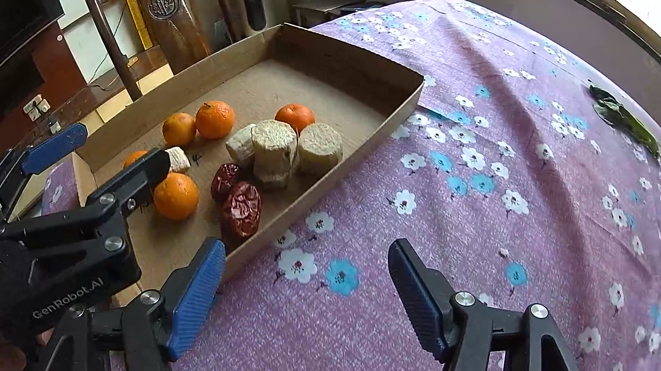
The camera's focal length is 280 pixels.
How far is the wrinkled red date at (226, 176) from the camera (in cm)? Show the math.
True span ≈ 3.1 cm
Opposite edges: (212, 197), (236, 164)
Span in the image = √((236 − 212)² + (197 − 164)²) = 41 px
Distance from the camera = focal length × true span ÷ span in the image = 280 × 3.1 ÷ 41 = 21.2 cm
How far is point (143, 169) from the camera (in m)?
0.12
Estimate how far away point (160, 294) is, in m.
0.07
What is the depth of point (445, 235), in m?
0.18
